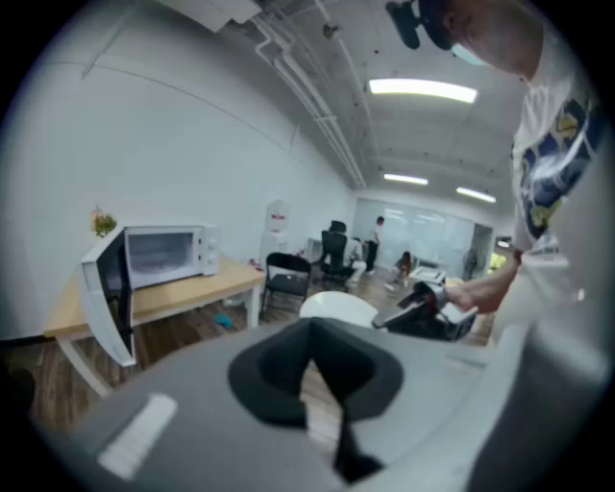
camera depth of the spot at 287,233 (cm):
218
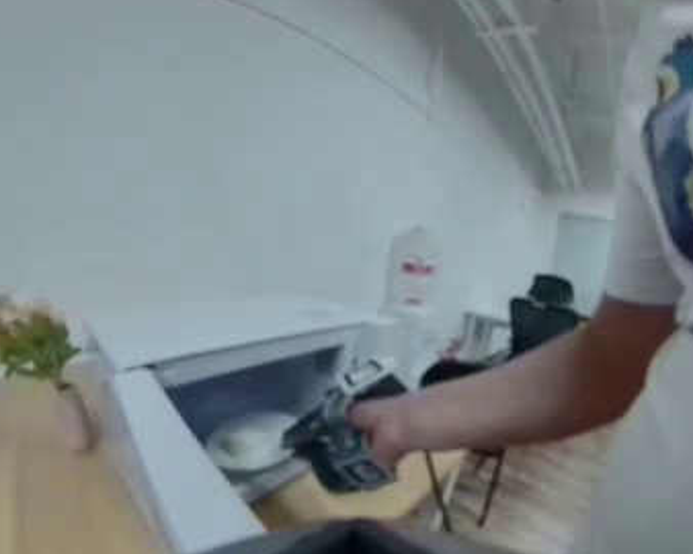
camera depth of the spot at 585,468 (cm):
148
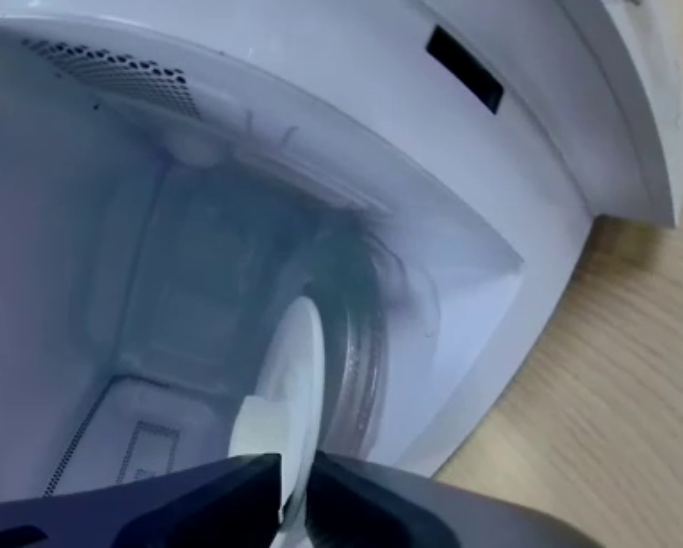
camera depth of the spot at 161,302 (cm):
27
